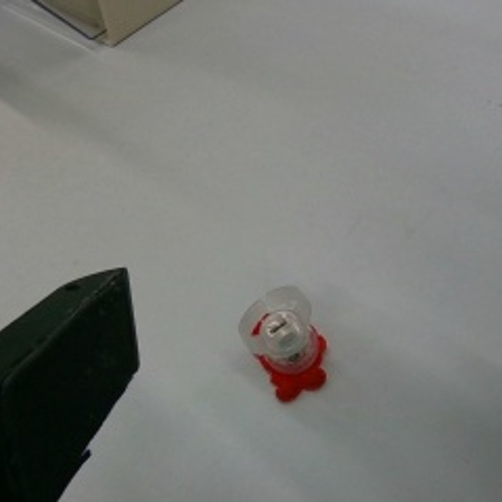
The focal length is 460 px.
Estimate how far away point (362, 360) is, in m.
0.131
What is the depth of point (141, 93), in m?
0.227
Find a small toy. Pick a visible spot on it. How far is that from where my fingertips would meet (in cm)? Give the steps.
Where the fingertips would meet: pixel (349, 277), depth ≈ 11.2 cm
Small toy: pixel (285, 339), depth ≈ 12.7 cm
Forward = object depth - fingertip depth = 12.7 - 11.2 = 1.5 cm
Right of the fingertips ≈ -1.7 cm
Down from the fingertips ≈ 1.8 cm
Distance = √(forward² + right² + down²) = √(1.5² + (-1.7)² + 1.8²) = 2.9 cm
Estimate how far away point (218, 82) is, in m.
0.222
